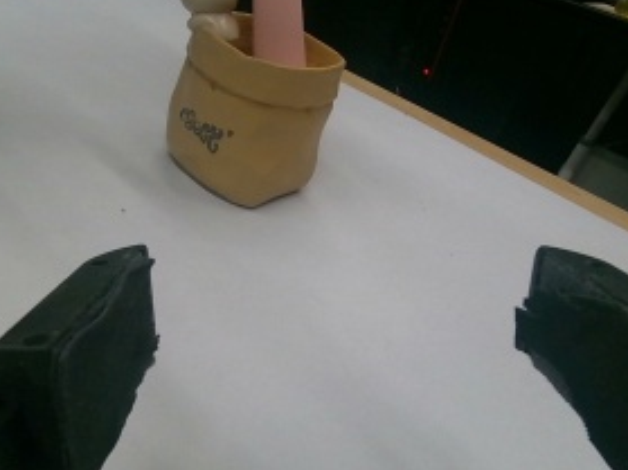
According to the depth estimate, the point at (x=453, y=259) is 27 centimetres from the camera.
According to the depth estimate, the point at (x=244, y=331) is 19 centimetres from the camera.
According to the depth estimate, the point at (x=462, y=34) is 172 centimetres from the camera.
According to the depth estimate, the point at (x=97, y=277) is 8 centimetres from the camera.
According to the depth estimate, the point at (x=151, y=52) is 41 centimetres from the camera.
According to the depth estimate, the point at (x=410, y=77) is 185 centimetres from the camera.
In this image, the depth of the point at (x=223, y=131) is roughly 23 centimetres.
